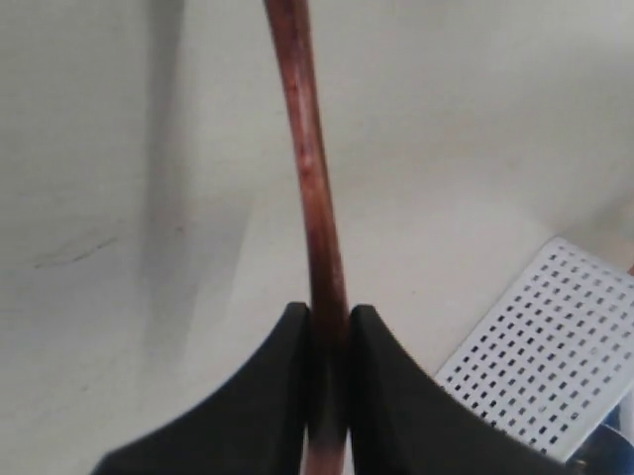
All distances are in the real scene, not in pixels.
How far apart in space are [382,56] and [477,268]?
0.646 ft

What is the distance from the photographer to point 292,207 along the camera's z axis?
149 millimetres

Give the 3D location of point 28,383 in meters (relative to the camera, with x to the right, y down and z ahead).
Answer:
(-0.070, 0.040, 0.120)

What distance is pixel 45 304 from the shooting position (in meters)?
0.110

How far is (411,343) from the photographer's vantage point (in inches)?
11.71

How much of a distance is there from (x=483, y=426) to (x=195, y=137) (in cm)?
8.2

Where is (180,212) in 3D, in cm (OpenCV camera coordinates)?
(-3.3, -0.2, 12.1)

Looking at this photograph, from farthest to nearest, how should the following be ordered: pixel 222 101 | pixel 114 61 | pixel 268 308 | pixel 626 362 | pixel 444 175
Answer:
pixel 626 362, pixel 444 175, pixel 268 308, pixel 222 101, pixel 114 61

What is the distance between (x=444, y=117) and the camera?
0.177 meters

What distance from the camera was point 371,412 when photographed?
84 mm

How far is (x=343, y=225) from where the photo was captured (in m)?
0.173

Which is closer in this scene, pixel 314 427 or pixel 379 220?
pixel 314 427

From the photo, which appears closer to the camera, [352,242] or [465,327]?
[352,242]

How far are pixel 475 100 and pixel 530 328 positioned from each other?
0.666 ft

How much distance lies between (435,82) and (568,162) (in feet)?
0.596

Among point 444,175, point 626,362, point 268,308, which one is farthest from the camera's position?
point 626,362

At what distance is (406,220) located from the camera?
0.665 ft

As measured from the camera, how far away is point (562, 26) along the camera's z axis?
198mm

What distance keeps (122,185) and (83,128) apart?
0.053ft

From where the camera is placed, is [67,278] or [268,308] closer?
[67,278]

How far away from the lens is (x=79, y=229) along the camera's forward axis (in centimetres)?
10.5

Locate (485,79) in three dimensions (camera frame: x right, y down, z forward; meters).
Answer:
(0.063, -0.052, 0.182)
